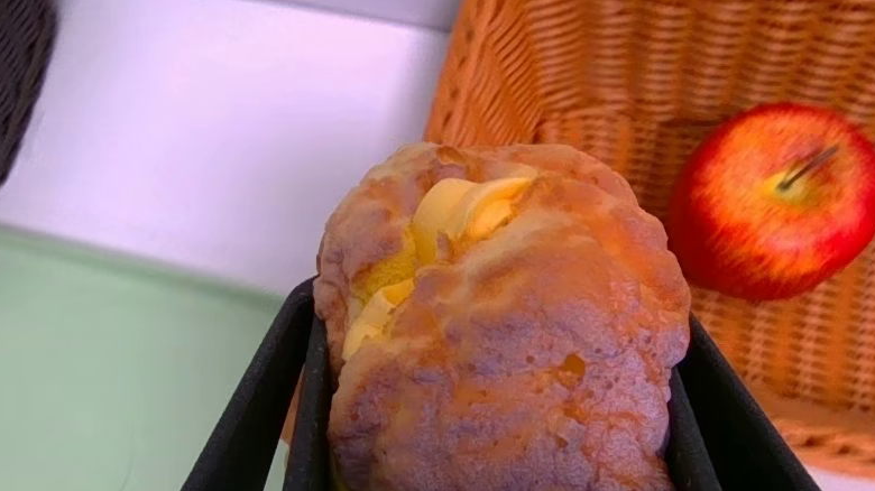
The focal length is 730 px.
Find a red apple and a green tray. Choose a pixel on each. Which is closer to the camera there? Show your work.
Red apple: pixel (776, 202), depth ≈ 27.7 cm
Green tray: pixel (8, 370), depth ≈ 36.2 cm
Comparison: 27.7 < 36.2
Closer: red apple
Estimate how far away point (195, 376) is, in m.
0.36
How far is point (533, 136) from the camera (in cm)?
36.7
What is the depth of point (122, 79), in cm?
40.4
